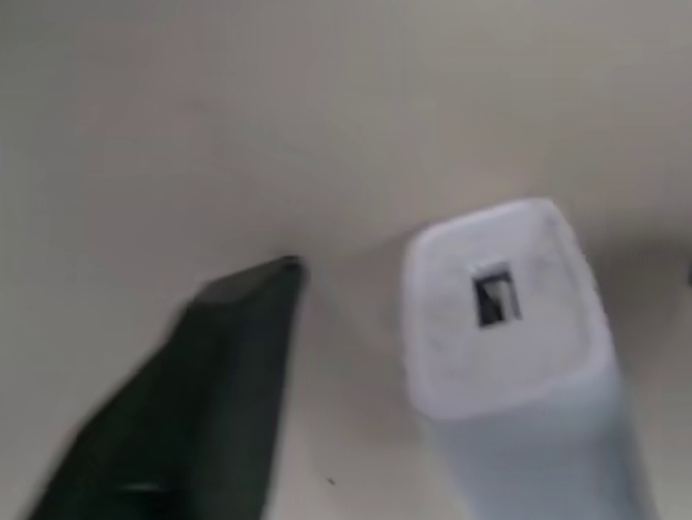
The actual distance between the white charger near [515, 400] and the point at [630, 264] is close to 37 mm.
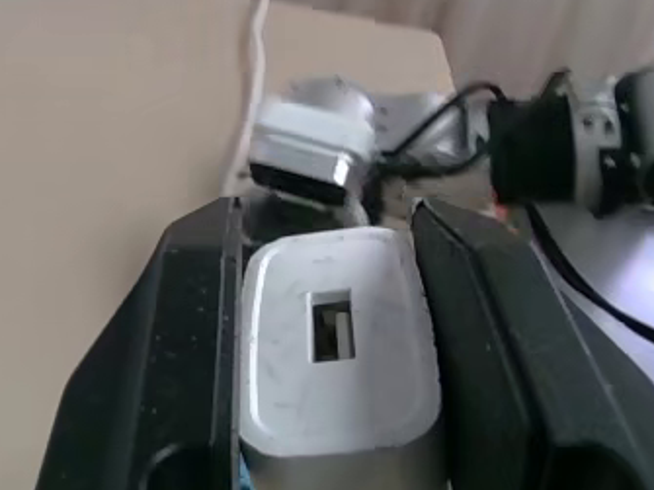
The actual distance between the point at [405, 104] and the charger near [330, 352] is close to 343 mm.
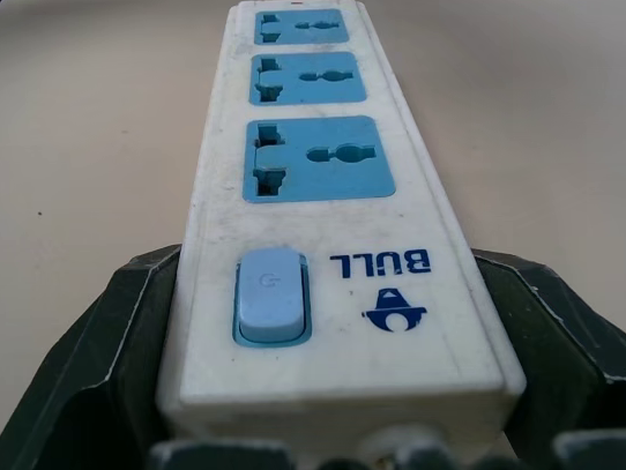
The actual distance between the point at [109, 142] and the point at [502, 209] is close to 134 mm.
